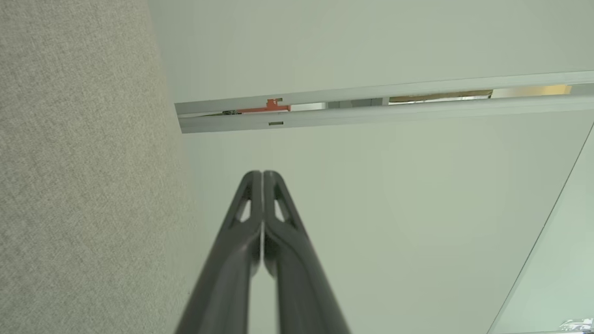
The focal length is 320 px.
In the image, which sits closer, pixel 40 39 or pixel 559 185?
pixel 40 39

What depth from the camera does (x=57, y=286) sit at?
0.567ft

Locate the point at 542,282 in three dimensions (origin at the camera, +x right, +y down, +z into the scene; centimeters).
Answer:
(86.5, 40.8, 122.1)

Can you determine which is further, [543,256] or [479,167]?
[543,256]

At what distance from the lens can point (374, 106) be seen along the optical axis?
76.3 cm

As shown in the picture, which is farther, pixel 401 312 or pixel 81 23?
pixel 401 312

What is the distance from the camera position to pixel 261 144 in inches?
30.83

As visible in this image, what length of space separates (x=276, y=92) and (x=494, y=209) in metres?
0.699

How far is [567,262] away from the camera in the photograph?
3.853 feet

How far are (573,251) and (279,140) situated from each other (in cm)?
108.1

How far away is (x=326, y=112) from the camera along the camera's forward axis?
0.760 m

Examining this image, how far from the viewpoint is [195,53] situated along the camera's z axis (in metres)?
0.671

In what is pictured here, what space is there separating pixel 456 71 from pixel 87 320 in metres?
0.788

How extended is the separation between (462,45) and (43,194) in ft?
2.547

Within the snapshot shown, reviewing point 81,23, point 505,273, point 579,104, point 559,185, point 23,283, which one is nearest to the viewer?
point 23,283

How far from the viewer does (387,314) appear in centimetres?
118.1

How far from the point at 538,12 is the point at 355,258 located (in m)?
0.746

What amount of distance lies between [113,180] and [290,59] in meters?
0.534

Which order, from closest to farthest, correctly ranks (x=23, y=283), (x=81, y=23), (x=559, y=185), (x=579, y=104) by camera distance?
1. (x=23, y=283)
2. (x=81, y=23)
3. (x=579, y=104)
4. (x=559, y=185)

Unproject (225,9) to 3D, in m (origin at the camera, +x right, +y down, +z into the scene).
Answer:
(-0.145, -0.322, 0.629)

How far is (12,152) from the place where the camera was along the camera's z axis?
5.71 inches

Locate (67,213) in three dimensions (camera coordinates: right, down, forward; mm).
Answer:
(-145, 30, 183)

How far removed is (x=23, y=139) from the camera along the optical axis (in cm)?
15.2
